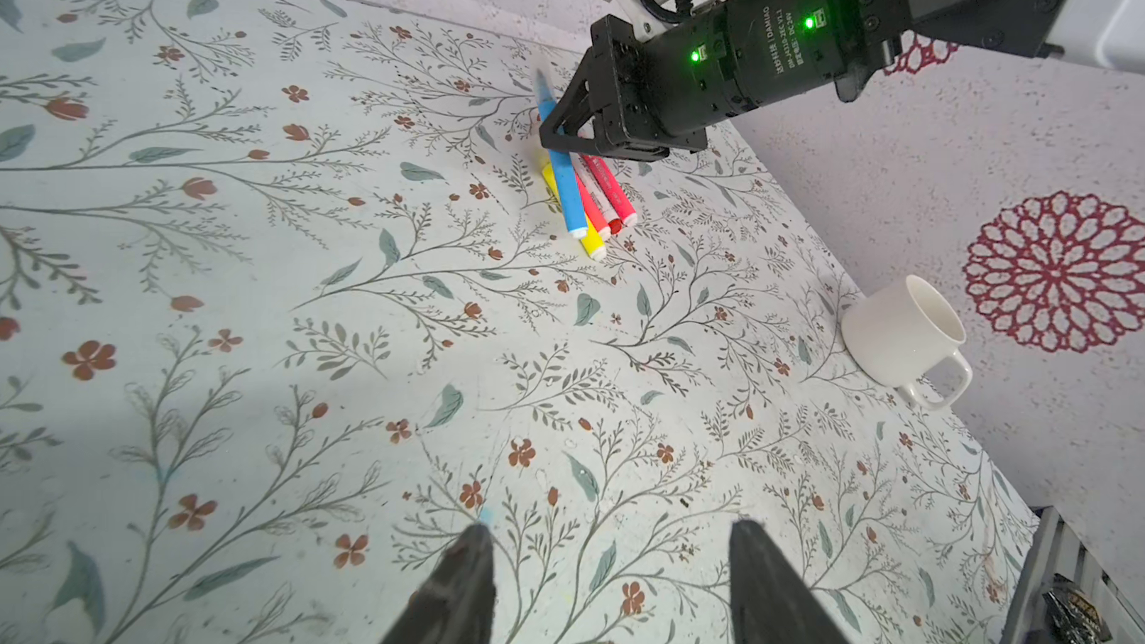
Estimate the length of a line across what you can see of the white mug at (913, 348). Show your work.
Actual span ≈ 11.0 cm
Edges: (868, 374), (960, 322)
Span in the image = √((960 - 868)² + (374 - 322)²) = 106 px
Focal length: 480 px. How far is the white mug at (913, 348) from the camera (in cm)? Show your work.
Distance = focal length · actual span / span in the image = 480 · 11.0 / 106 = 49.8 cm
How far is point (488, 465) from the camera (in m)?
0.27
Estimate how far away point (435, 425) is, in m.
0.27
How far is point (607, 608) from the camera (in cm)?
25.5
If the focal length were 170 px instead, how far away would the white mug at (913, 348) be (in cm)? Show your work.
Distance = focal length · actual span / span in the image = 170 · 11.0 / 106 = 17.6 cm
